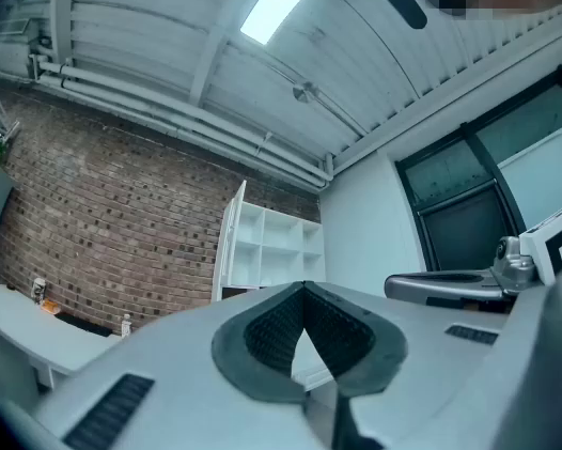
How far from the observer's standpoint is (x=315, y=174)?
1.932 metres

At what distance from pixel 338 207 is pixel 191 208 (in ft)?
5.344

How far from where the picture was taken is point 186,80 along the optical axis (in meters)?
1.077

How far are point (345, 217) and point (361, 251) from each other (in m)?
0.468

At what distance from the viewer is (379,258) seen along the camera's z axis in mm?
1347

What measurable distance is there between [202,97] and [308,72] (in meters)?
1.001

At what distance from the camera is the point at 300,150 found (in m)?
1.929

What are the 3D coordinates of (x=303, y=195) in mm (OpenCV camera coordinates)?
(311, -408, 2151)

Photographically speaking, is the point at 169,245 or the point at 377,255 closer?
the point at 169,245

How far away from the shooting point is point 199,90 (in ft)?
3.404

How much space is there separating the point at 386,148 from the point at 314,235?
128.7cm

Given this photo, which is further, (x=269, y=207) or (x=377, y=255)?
(x=269, y=207)

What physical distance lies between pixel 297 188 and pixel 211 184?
3.628ft

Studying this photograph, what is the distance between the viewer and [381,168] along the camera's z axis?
58.27 inches

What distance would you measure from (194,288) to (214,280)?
0.173 meters

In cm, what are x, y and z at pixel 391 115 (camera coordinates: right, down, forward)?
(119.1, -117.5, 126.8)

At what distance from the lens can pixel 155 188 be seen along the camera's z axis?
3.873ft

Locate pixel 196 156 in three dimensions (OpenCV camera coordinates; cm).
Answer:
(-86.4, -66.0, 144.8)

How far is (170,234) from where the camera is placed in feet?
3.882

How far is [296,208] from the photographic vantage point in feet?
6.577

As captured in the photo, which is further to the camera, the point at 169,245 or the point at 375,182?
the point at 375,182
